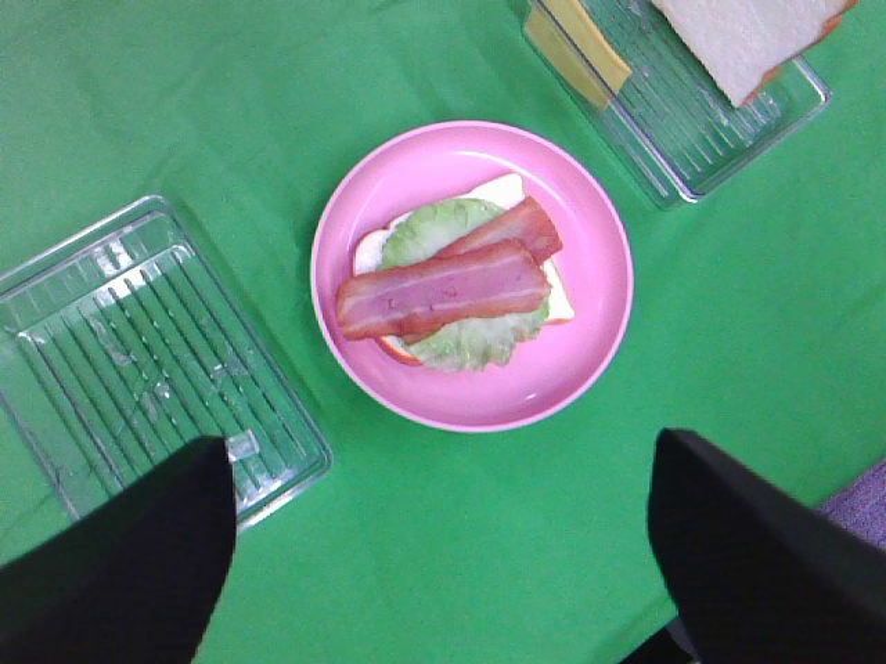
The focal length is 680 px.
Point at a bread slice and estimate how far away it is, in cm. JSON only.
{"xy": [739, 38], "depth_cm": 47.4}
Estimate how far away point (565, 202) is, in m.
0.47
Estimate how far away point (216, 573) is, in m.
0.11
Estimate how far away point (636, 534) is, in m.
0.45
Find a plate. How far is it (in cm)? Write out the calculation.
Pixel: (435, 162)
Endpoints: (312, 275), (631, 275)
Span in the image = 631 - 312 = 319 px
True span ≈ 20.8 cm
Distance from the camera = focal length × true span / span in the image = 680 × 20.8 / 319 = 44.3 cm
